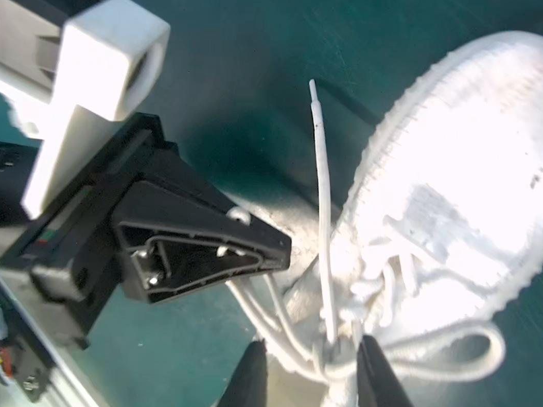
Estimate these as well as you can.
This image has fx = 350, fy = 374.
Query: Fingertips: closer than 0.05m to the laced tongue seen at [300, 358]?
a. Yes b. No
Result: b
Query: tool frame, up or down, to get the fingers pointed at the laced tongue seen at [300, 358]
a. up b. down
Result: b
